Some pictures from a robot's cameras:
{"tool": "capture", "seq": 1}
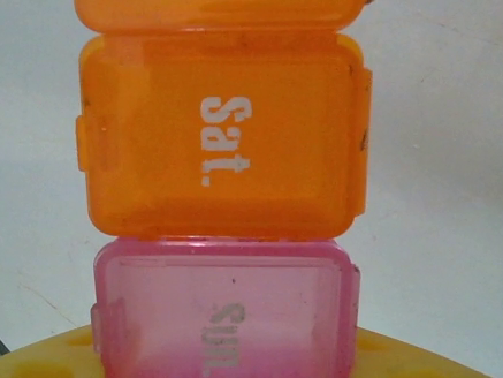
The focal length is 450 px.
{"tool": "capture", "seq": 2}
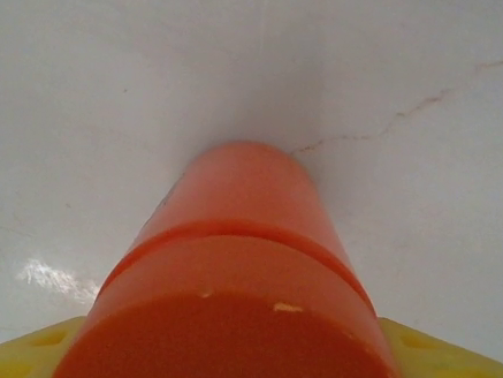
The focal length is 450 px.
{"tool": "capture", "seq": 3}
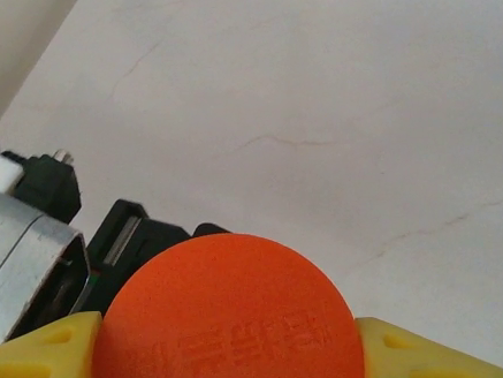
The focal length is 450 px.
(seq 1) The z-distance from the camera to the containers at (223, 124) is 0.061 m.
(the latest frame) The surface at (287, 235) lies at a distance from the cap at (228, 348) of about 0.314 m.
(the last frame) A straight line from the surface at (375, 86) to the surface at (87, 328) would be 0.378 m long.
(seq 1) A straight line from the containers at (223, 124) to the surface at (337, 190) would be 0.018 m long.
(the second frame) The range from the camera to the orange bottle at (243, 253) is 0.065 m.
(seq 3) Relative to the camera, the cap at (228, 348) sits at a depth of 0.076 m.
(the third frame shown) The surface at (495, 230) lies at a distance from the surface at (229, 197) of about 0.216 m.
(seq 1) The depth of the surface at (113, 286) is 0.067 m.
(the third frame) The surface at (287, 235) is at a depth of 0.388 m.
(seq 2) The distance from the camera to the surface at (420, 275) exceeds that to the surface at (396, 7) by 0.022 m.
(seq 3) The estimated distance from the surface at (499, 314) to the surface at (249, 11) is 0.382 m.
